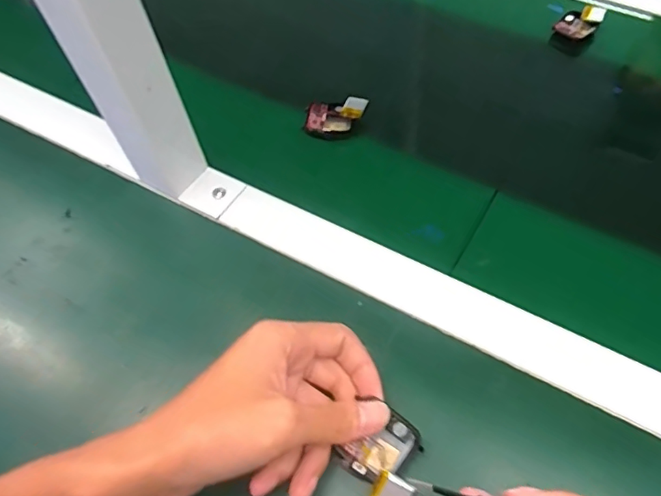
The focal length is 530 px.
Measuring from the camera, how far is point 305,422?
272 mm

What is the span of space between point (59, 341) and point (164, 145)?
15.4 cm

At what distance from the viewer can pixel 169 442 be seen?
0.858 feet

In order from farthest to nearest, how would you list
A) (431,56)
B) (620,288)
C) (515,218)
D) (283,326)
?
(431,56) → (515,218) → (620,288) → (283,326)

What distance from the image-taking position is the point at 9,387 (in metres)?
0.370

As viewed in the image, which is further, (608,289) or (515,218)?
(515,218)

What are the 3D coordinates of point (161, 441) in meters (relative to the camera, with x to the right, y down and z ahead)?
(-0.078, 0.091, 0.262)

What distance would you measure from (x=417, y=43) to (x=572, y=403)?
22.44 inches

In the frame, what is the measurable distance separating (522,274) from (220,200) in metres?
0.243

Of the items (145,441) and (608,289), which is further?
(608,289)

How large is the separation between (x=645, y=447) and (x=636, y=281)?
0.119 m

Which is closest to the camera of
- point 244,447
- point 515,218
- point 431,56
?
point 244,447

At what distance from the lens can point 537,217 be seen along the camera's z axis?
410 millimetres

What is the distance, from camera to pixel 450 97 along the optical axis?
81.6 cm

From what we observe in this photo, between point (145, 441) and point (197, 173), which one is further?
point (197, 173)

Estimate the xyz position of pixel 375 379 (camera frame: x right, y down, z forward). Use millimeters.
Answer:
(28, 79, 321)

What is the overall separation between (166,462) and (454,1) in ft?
2.130

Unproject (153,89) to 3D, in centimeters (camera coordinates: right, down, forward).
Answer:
(-11.7, -10.7, 36.5)

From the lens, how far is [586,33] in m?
0.507

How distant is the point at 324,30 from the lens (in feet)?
2.344

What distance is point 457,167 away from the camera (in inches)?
35.36

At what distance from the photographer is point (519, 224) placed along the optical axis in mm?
406

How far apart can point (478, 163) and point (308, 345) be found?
2.223 feet
